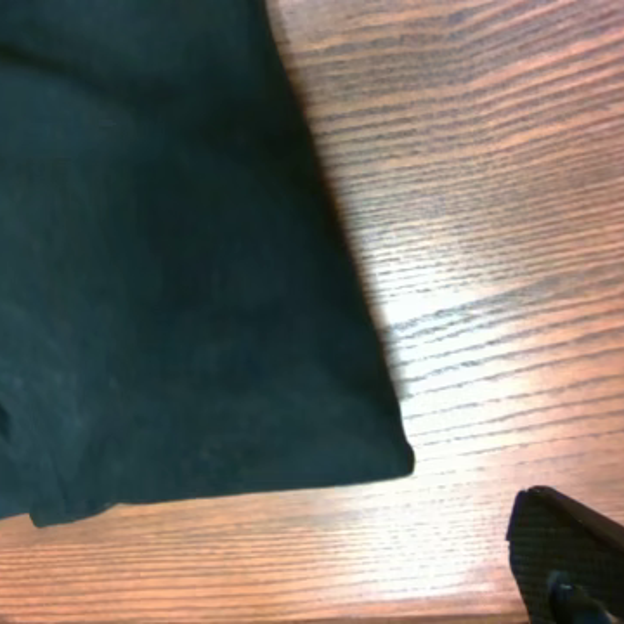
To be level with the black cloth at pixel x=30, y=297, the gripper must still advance 13.1 cm.
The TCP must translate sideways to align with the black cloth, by 8.6 cm left.
